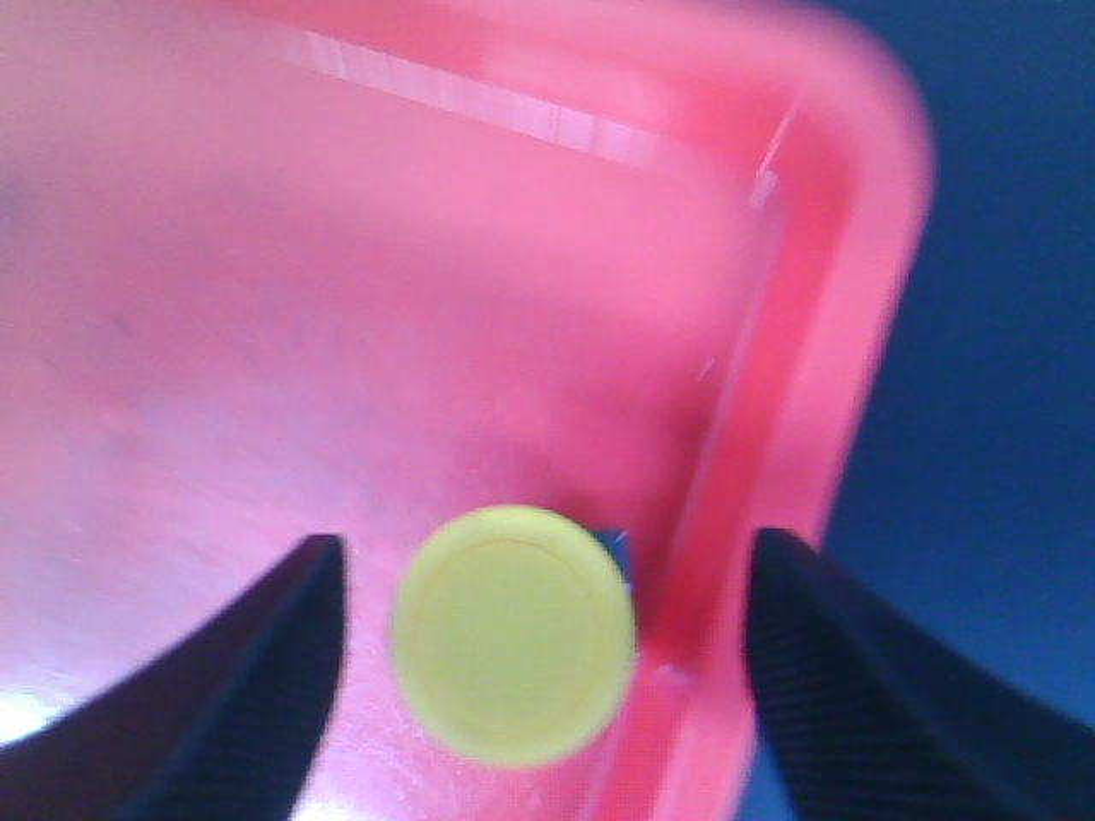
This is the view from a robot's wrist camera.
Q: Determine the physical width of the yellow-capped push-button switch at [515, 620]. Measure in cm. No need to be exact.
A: 4 centimetres.
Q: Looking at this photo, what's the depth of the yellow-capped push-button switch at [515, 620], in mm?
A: 137 millimetres.
